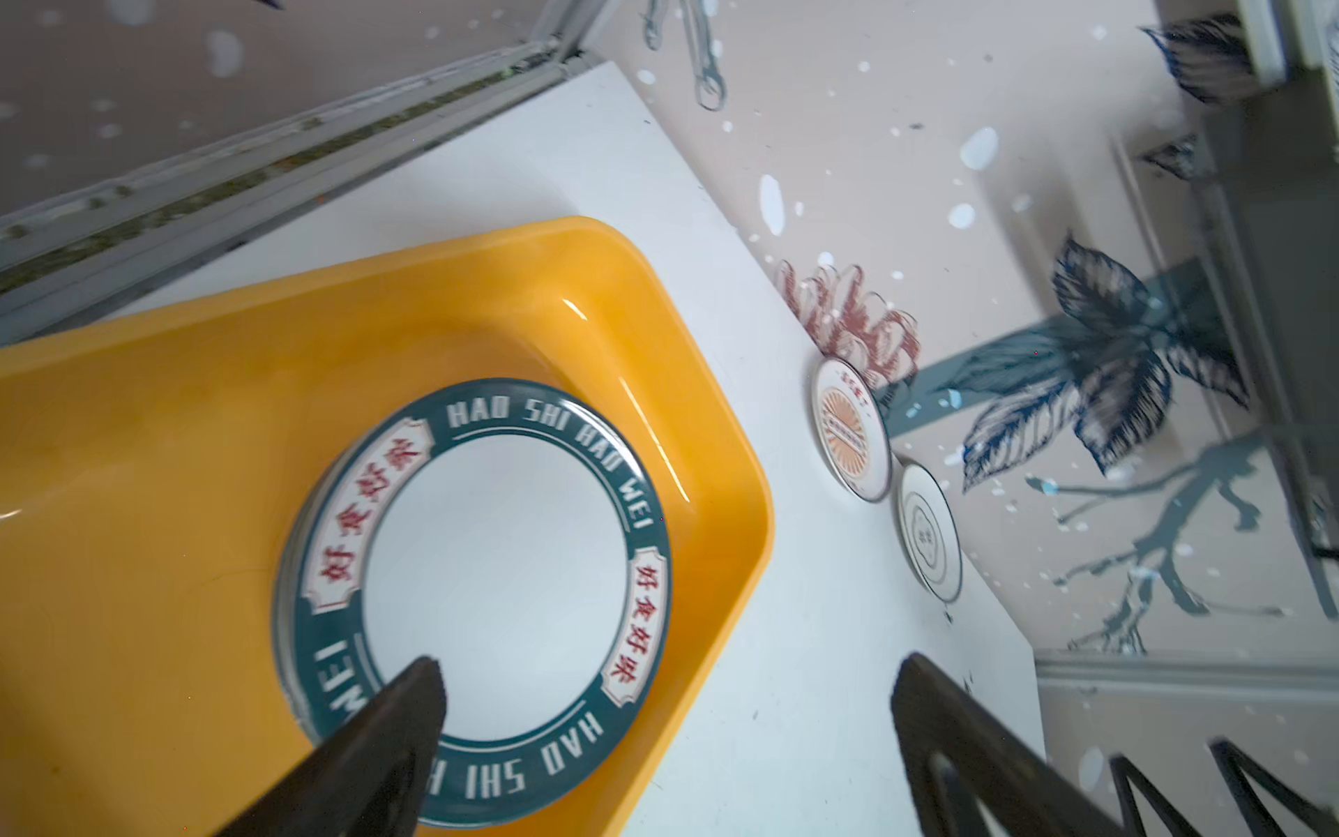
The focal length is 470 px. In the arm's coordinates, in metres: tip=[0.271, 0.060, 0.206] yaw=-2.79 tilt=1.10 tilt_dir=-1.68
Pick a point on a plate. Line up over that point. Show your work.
Plate: at (476, 547)
Where the gripper would land: (390, 669)
Offset right in the picture ≈ 0.014 m
Offset up in the picture ≈ 0.049 m
Picture right, in the arm's axes = (cos(yaw), sin(yaw)) = (cos(-2.79), sin(-2.79)) = (-0.939, -0.344)
Picture up, in the arm's axes = (-sin(yaw), cos(yaw)) = (0.344, -0.939)
Move = offset right * picture right + offset up * picture up = 0.014 * (-0.939, -0.344) + 0.049 * (0.344, -0.939) = (0.004, -0.051) m
Goal = tip + move = (0.271, 0.060) + (0.004, -0.051) = (0.275, 0.009) m
Length of the move = sqrt(0.004^2 + (-0.051)^2) = 0.051 m
Lined up before the move (within 0.02 m)? 0.051 >= 0.02, so no
